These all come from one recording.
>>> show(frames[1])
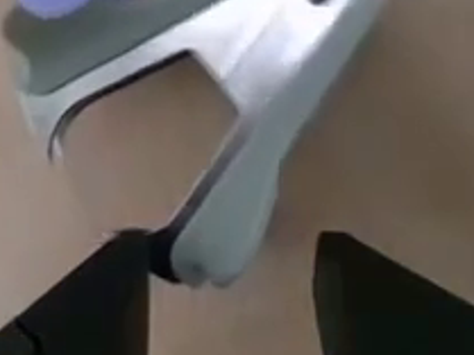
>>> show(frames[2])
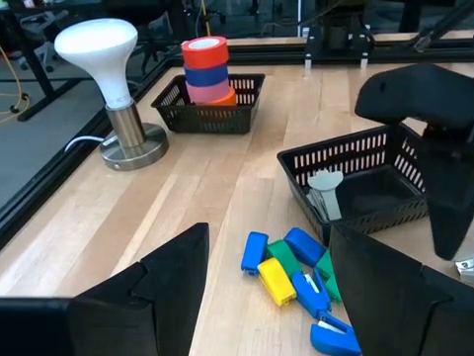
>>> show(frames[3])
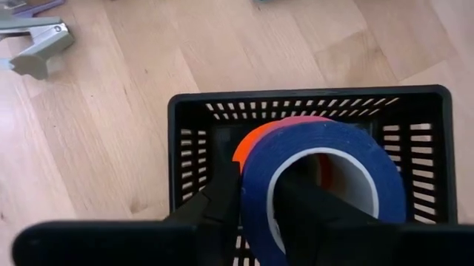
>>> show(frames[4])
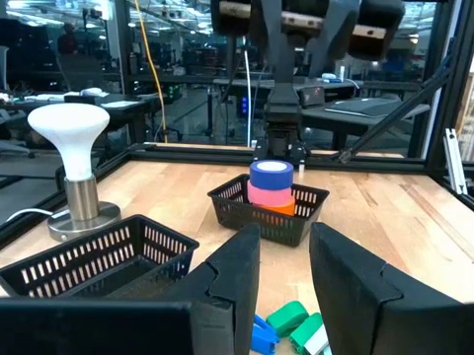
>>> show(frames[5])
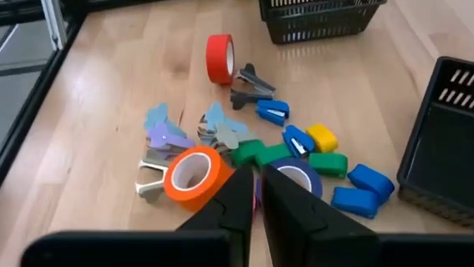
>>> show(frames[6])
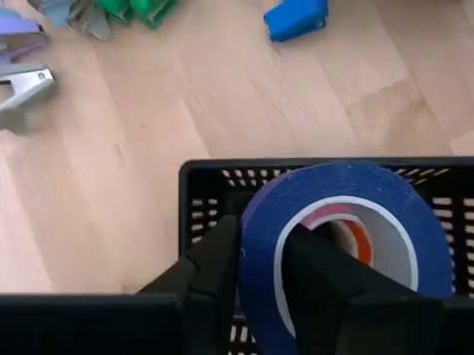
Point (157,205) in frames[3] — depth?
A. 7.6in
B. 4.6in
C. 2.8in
A.
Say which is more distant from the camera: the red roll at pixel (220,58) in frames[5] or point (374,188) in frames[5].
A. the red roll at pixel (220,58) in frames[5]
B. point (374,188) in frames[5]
A.
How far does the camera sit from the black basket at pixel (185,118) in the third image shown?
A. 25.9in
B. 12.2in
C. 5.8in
C.
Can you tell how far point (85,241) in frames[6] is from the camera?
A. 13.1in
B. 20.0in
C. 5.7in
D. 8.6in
D.
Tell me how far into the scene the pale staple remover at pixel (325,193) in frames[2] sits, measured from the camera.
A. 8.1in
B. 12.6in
B.
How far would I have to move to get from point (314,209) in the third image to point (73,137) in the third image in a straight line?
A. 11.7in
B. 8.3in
B.
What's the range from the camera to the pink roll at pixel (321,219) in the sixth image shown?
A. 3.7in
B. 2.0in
A.
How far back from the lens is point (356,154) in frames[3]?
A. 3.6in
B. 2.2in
A.
